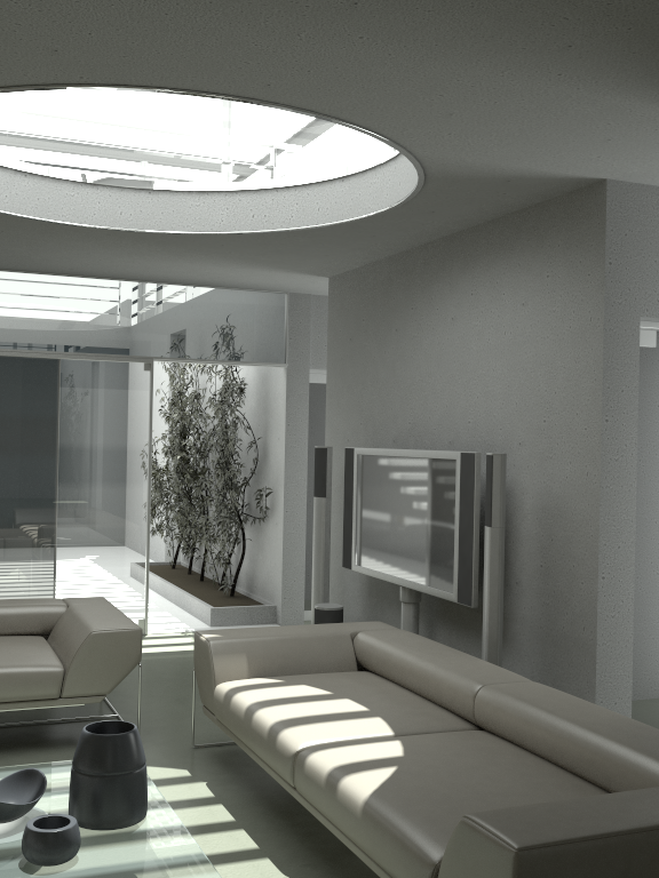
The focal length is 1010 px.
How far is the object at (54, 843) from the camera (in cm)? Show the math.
Edge pixels: (22, 840), (81, 840)
Actual size ~ 18.2 cm
Size in pixels = 81 - 22 = 59 px
Depth = focal length * actual size / size in pixels = 1010 * 18.2 / 59 = 311.6 cm
